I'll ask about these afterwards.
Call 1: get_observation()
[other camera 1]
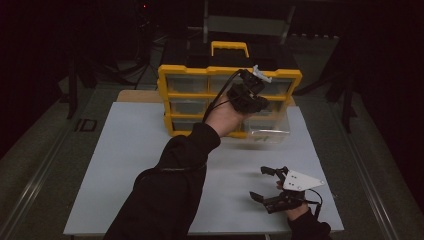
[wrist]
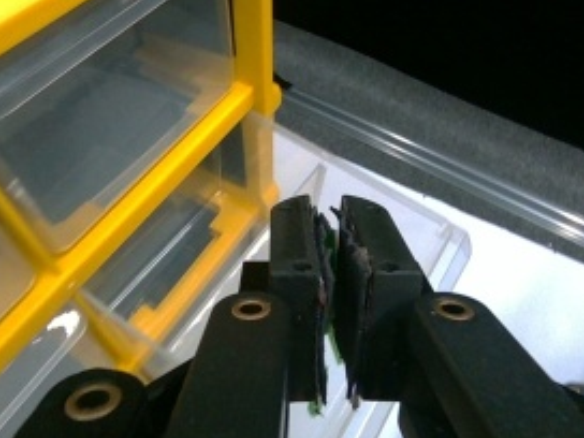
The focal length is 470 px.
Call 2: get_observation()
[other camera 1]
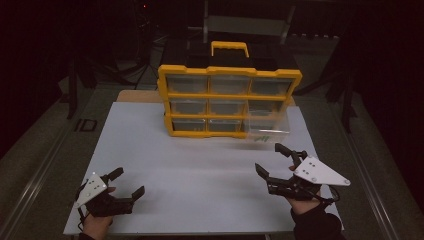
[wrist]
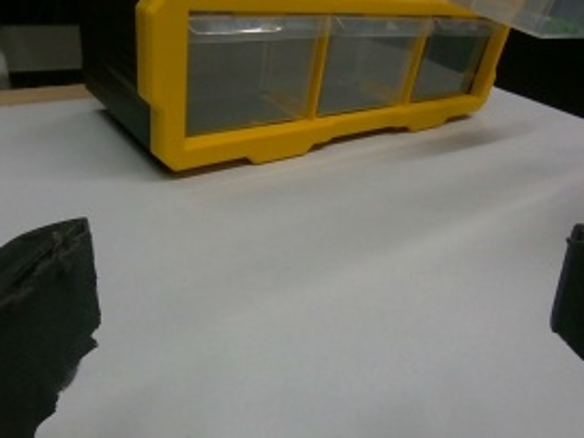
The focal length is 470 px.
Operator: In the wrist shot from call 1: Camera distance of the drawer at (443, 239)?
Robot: 20.8 cm.
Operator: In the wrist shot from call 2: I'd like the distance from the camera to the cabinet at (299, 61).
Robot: 34.8 cm.
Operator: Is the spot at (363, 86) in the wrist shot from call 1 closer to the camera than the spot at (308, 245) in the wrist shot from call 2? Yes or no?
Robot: No.
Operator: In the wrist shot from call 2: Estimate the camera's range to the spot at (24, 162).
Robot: 30.6 cm.
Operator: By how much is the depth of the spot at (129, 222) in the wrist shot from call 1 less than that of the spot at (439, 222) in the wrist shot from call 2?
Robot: 14.0 cm.
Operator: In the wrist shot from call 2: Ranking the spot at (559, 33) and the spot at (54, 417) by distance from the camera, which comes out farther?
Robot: The spot at (559, 33).
